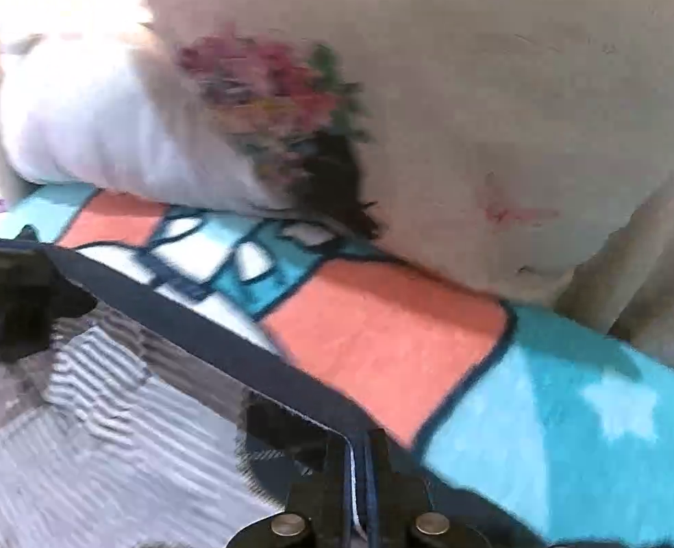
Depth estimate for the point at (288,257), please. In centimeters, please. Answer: 31.2 cm
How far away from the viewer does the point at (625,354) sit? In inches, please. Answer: 9.3 in
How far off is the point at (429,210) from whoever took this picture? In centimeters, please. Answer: 21.8 cm
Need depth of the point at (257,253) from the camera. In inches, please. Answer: 12.6 in
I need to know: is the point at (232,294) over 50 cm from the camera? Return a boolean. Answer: false
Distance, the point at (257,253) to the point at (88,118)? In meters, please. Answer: 0.197 m
